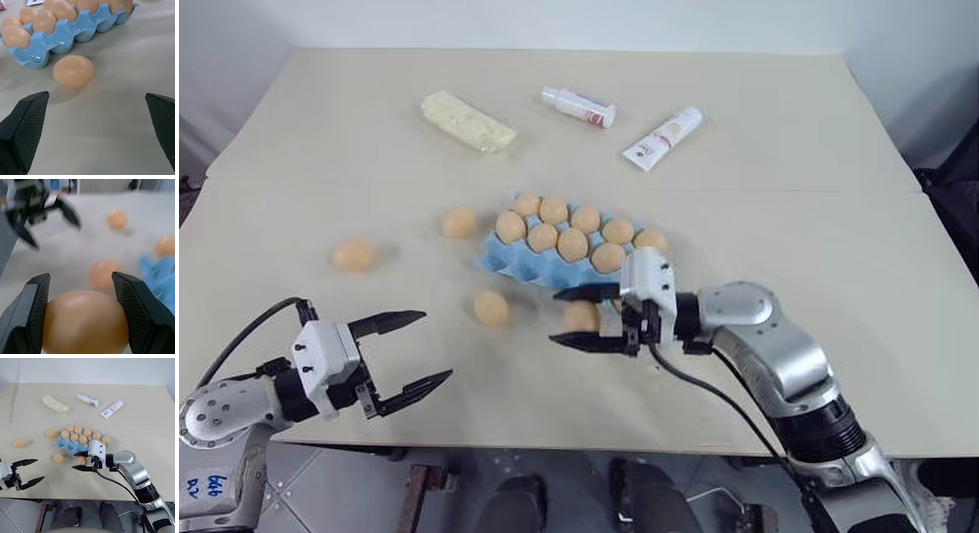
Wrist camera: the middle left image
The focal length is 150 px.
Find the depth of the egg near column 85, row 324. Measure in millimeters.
About 68 mm
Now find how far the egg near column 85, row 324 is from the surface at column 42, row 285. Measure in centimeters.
About 3.0 cm
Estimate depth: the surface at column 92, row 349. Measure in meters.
About 0.067 m
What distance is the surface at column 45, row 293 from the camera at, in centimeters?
About 8.6 cm
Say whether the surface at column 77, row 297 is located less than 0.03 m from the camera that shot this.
No
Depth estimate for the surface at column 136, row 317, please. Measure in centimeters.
About 6.9 cm
